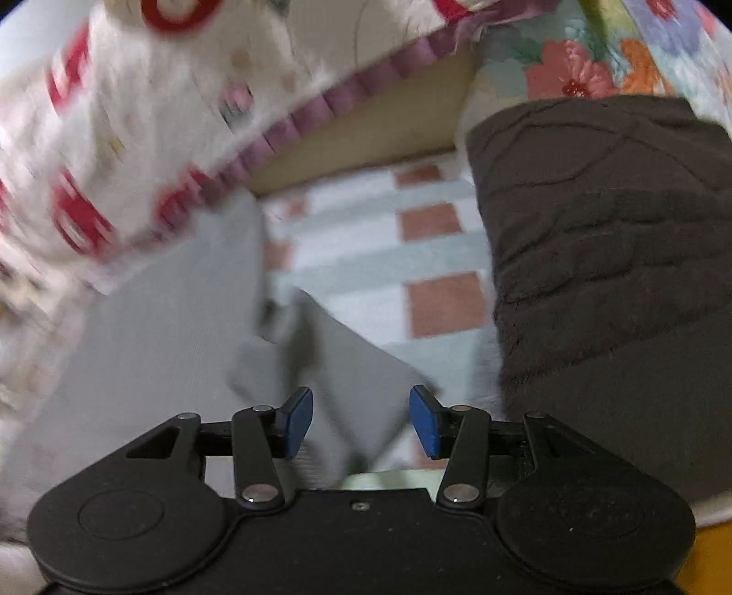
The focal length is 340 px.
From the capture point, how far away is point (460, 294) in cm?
26.9

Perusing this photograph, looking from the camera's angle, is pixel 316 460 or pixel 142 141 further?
pixel 142 141

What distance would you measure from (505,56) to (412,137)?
20.7 centimetres

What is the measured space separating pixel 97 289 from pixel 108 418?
20.29 inches

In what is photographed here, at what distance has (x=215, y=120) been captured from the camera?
47.0cm

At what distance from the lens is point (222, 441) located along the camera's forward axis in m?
0.083

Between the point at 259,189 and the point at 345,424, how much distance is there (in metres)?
0.494

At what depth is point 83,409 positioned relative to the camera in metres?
0.330

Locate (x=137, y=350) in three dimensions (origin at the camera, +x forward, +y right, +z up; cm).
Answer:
(37.5, -29.0, -4.4)

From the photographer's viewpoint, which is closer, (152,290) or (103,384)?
(103,384)

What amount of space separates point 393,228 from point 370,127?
22.7 centimetres

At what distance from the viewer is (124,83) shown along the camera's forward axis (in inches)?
15.64

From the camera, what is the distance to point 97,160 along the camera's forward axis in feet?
1.644

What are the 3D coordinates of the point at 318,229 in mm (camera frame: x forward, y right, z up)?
(424, -53, 113)

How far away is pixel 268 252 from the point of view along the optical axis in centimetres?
42.6

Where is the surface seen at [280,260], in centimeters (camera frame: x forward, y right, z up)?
(40.1, -9.6, 6.9)

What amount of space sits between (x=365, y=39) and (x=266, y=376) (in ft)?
1.497

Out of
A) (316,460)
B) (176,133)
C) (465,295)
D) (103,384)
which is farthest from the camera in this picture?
(176,133)

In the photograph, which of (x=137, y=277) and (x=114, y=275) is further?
(x=114, y=275)

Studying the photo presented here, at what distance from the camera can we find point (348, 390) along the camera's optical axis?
0.786 ft

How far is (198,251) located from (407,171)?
13.99 inches

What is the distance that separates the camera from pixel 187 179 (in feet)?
1.803

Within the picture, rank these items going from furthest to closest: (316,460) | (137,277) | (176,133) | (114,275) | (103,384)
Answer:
(114,275), (137,277), (176,133), (103,384), (316,460)
